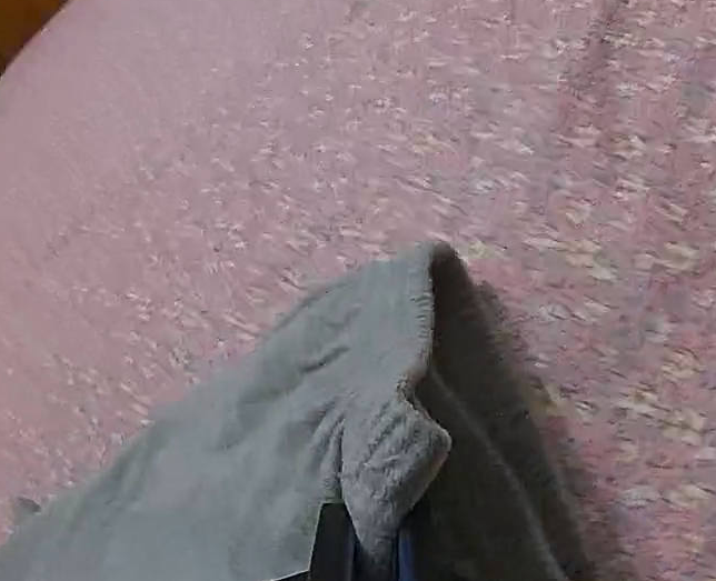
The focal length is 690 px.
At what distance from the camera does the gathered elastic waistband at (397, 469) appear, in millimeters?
It's roughly 118 millimeters from the lens.
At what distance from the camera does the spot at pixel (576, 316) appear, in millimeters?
It's roughly 199 millimeters from the lens.
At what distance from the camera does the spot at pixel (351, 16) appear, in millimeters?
It's roughly 396 millimeters from the lens.
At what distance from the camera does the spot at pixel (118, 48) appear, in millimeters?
It's roughly 744 millimeters from the lens.
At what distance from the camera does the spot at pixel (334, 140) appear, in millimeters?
It's roughly 330 millimeters from the lens.
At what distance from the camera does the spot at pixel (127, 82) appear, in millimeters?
It's roughly 628 millimeters from the lens.
